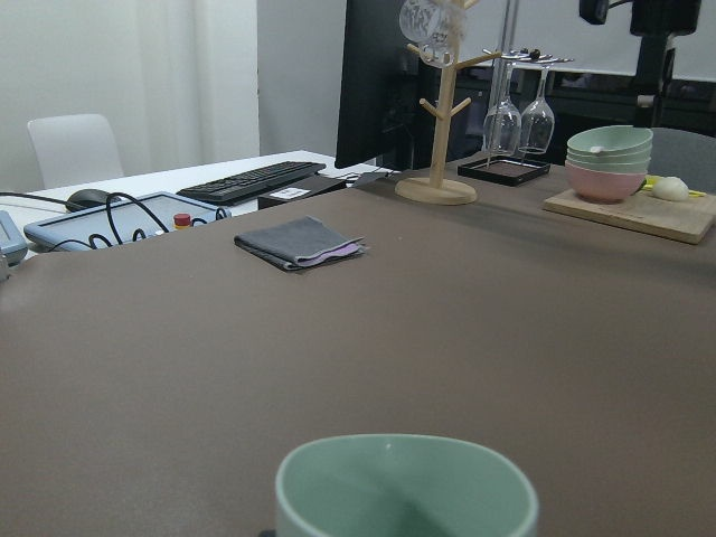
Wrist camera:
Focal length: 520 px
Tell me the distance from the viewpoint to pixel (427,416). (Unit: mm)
366 millimeters
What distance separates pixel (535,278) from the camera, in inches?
24.0 inches
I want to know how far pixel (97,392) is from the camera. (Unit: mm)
369 millimeters
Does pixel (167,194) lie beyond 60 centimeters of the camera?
Yes
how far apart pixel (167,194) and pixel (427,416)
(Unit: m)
0.905 meters
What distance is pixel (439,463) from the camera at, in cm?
17.8 centimeters
